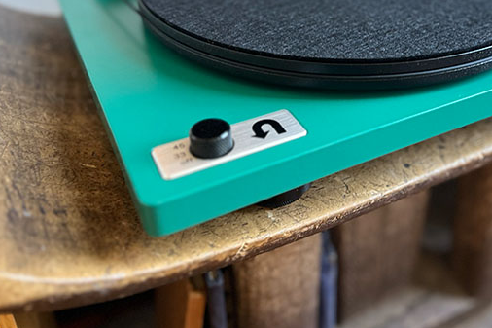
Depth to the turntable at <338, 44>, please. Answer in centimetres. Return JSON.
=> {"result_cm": 48.1}
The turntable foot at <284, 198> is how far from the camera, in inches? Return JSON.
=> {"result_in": 18.3}
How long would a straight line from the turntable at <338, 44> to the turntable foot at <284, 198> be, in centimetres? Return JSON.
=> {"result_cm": 10.1}
